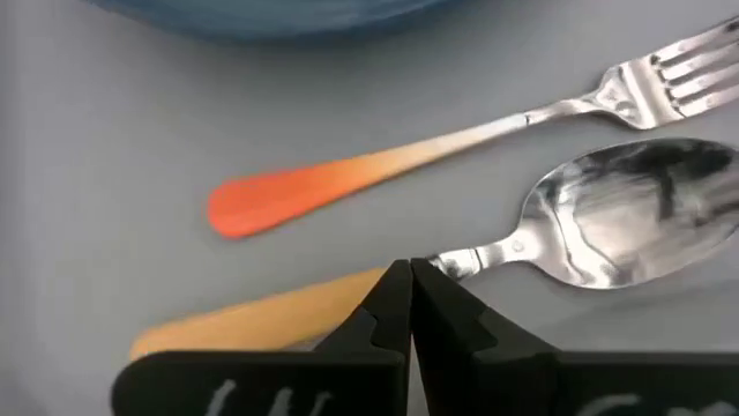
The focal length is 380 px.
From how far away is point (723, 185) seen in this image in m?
0.121

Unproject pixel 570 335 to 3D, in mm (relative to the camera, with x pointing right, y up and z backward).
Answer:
(64, -40, -119)

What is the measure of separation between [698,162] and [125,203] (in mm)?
204

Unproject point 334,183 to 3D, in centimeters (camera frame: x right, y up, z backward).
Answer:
(-1.3, 1.0, -13.2)

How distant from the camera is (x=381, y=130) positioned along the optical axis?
13.9 cm

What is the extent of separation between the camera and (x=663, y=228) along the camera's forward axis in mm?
121

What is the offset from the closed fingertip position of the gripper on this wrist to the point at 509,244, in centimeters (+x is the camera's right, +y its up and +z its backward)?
(3.4, 0.8, -1.3)

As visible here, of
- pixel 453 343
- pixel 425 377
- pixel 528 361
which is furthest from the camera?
pixel 425 377

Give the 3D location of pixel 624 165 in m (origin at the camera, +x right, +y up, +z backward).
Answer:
(0.085, 0.015, -0.126)

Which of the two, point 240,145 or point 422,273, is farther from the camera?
point 240,145

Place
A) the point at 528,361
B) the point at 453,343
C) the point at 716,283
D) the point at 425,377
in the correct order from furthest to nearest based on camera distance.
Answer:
the point at 716,283
the point at 425,377
the point at 453,343
the point at 528,361

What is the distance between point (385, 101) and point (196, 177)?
7.7 centimetres

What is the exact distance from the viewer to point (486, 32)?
141 mm

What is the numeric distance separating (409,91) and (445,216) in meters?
0.049

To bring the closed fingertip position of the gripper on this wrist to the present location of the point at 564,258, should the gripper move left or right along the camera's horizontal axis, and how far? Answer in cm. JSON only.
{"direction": "right", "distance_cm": 5.2}

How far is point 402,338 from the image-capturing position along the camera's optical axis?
0.062 metres

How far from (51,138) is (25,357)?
85 millimetres

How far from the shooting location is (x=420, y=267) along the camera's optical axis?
3.91 inches

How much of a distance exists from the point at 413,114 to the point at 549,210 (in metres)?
0.057

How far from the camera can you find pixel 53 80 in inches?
6.24

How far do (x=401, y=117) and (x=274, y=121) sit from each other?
48 mm

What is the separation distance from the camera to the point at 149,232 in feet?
0.463

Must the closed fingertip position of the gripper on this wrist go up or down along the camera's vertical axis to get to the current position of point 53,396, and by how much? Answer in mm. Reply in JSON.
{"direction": "down", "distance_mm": 46}

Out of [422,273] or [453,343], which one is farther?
[422,273]

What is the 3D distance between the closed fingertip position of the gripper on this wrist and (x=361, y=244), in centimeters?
2.5

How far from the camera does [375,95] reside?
0.142 meters

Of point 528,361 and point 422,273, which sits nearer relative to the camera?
point 528,361
